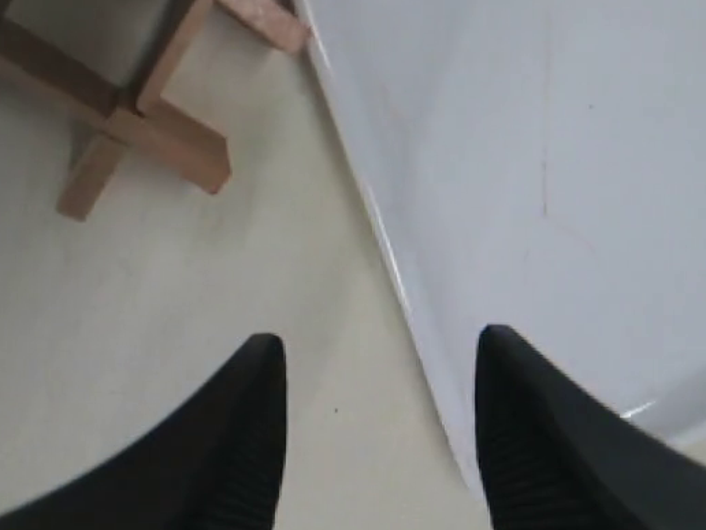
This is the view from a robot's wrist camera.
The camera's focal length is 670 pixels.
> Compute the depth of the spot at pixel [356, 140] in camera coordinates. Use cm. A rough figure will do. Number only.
16
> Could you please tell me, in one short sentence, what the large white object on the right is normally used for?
It looks like a tray, which is normally used for holding or carrying things.
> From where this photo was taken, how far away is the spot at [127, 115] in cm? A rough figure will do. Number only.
13
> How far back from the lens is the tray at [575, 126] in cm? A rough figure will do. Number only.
18
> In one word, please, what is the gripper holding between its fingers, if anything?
Nothing
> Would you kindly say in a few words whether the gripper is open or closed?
It is open.
